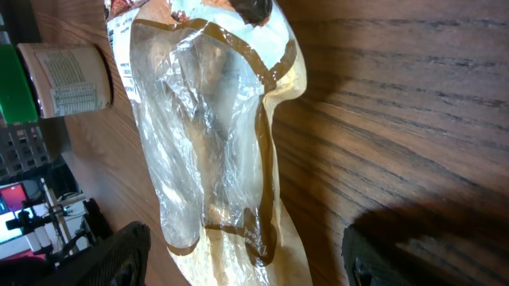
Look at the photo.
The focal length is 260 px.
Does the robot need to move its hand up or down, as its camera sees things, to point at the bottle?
up
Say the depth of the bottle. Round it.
22 cm
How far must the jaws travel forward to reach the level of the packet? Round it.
2 cm
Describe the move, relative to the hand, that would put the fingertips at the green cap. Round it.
20 cm to the left, then 1 cm up, then 13 cm forward
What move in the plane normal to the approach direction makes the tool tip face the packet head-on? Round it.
1 cm to the left, then 6 cm up
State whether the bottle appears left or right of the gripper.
left
